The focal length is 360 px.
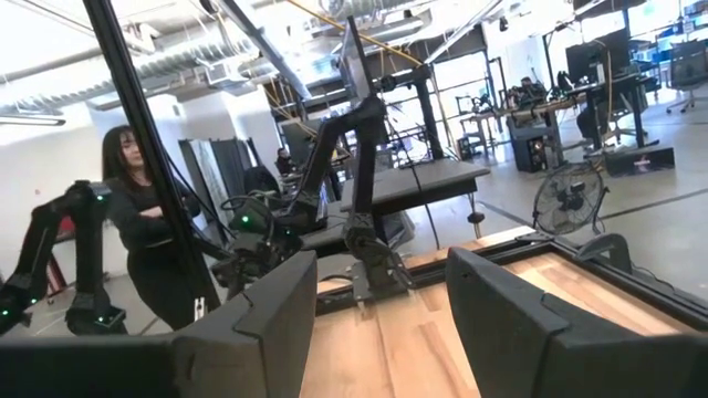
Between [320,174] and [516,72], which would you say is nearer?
[320,174]

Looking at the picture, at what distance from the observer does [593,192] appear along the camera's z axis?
2447 mm

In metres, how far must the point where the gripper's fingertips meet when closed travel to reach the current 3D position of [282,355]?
0.049

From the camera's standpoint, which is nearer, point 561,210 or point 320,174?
point 320,174

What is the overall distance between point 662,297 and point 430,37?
5271 millimetres

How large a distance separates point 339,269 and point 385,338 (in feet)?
1.212

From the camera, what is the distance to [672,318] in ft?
1.524

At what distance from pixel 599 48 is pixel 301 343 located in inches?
186.61

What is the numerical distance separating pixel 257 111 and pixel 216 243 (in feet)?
15.679

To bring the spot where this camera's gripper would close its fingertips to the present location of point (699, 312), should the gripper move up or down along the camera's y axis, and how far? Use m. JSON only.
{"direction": "down", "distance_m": 0.121}

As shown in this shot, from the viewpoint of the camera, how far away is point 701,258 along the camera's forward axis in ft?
6.345

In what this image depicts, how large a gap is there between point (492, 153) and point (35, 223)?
208.78 inches

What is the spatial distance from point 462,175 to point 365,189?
1.410 ft

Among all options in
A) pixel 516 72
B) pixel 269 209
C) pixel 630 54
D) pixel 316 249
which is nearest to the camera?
pixel 269 209

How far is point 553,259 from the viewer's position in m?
0.693

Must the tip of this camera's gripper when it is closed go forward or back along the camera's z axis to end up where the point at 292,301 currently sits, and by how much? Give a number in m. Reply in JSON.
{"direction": "back", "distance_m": 0.036}

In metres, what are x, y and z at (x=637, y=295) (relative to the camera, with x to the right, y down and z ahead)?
(0.422, 0.139, 0.521)

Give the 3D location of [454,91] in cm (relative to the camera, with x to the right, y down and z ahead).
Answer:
(147.9, -156.8, 511.0)

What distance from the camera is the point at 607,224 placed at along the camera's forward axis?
8.546 feet

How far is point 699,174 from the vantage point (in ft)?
9.923

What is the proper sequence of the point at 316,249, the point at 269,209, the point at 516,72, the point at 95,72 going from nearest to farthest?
the point at 269,209, the point at 316,249, the point at 95,72, the point at 516,72

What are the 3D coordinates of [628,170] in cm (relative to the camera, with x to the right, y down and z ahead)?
(273.3, -29.6, 348.6)

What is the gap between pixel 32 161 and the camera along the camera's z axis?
171.77 inches

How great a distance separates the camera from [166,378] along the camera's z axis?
0.117ft

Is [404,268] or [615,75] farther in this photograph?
[615,75]

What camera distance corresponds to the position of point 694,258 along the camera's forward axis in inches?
76.89

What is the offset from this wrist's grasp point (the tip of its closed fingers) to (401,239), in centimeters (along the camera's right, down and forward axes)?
(36.1, 26.6, 254.2)
